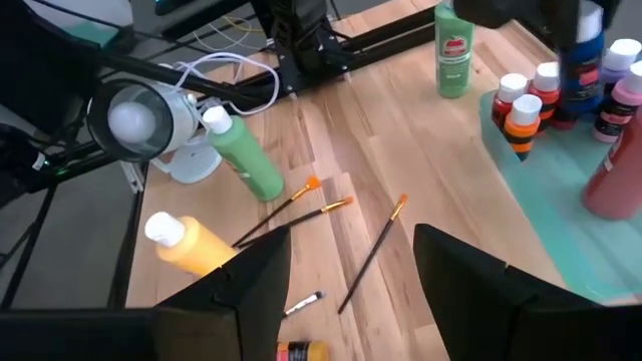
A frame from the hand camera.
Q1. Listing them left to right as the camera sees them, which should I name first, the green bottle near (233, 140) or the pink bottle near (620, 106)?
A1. The green bottle

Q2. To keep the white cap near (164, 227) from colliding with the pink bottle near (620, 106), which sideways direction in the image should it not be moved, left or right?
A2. Right

